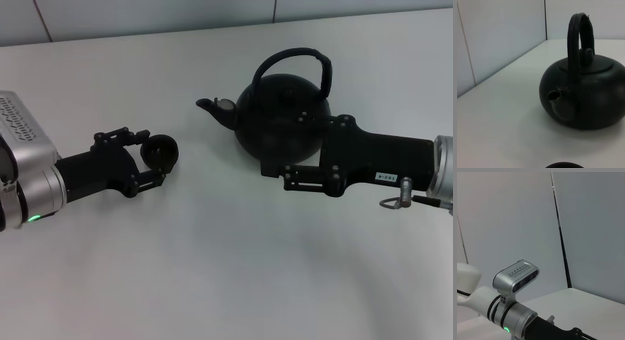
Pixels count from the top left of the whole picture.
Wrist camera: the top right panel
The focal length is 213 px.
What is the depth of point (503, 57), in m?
0.595
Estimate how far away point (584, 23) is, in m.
0.305
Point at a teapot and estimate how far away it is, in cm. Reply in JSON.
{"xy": [591, 95], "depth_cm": 26.9}
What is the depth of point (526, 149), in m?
0.289
